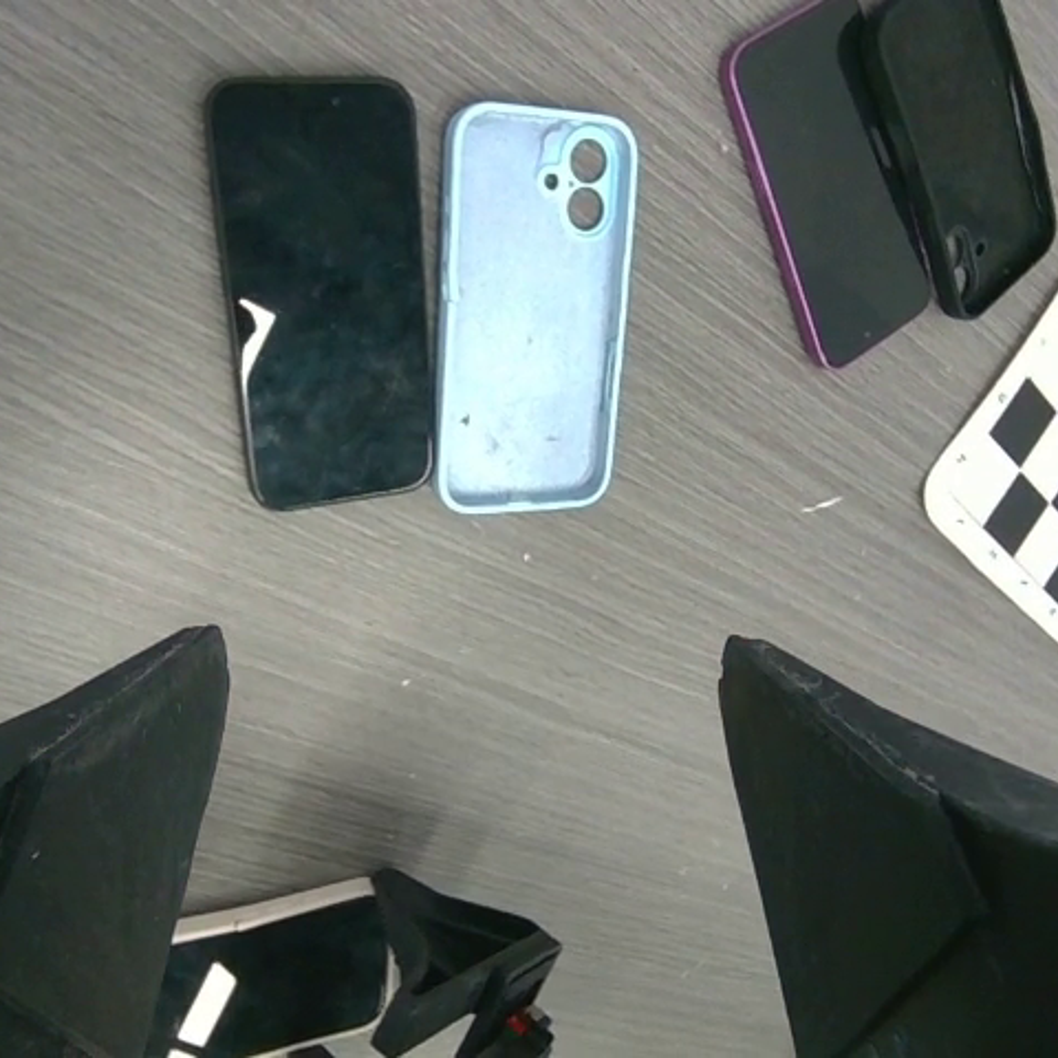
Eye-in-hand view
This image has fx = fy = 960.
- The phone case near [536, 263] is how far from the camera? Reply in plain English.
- In this image, the depth of the phone case near [536, 263] is roughly 36.6 centimeters.
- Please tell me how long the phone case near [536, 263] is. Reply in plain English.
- The longest visible dimension of the phone case near [536, 263] is 15.4 centimeters.
